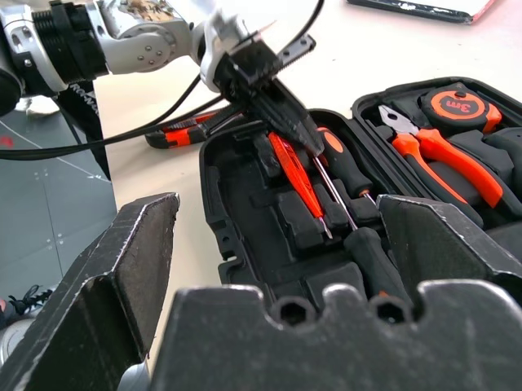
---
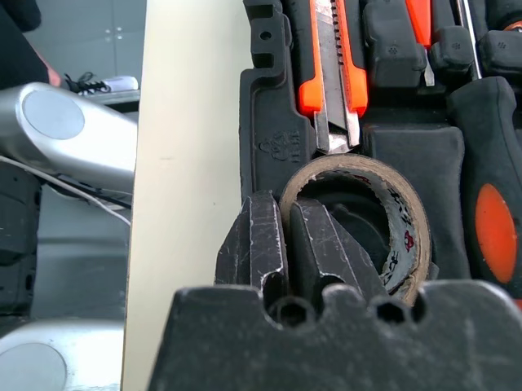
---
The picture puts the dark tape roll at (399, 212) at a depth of 0.101 m.
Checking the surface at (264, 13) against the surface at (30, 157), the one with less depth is the surface at (264, 13).
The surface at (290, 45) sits 0.144 m from the camera.
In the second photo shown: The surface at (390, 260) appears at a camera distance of 0.104 m.
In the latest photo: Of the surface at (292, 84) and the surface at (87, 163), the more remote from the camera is the surface at (87, 163).
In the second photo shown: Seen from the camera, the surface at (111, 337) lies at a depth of 0.282 m.
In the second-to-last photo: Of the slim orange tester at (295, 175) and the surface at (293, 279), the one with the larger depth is the slim orange tester at (295, 175).
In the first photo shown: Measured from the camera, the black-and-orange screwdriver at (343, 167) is 0.262 m away.
